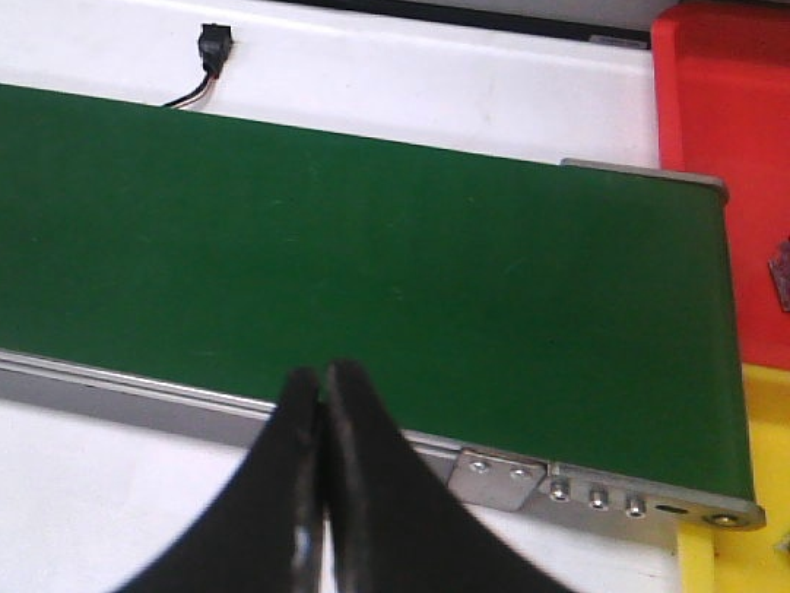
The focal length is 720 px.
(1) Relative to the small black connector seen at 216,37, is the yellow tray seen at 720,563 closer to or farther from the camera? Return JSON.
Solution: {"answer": "closer"}
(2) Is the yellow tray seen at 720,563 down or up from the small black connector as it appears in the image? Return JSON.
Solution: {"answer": "down"}
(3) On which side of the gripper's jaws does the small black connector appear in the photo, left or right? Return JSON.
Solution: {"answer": "left"}
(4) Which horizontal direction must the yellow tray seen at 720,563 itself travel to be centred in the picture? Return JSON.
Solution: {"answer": "left"}
